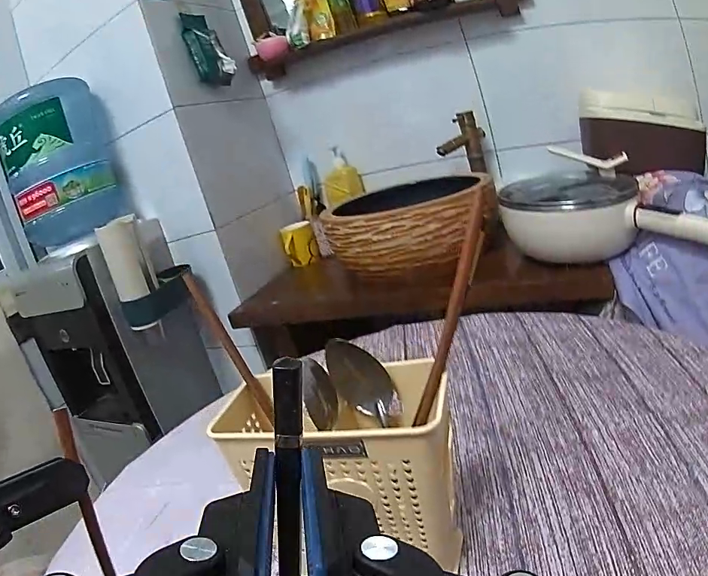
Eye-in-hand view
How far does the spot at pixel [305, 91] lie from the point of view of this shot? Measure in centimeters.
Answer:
121.1 cm or so.
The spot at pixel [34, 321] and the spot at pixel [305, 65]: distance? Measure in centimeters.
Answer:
Estimated: 98.1 cm.
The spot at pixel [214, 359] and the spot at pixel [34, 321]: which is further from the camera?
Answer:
The spot at pixel [214, 359], by depth.
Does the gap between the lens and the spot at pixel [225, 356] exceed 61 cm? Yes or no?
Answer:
yes
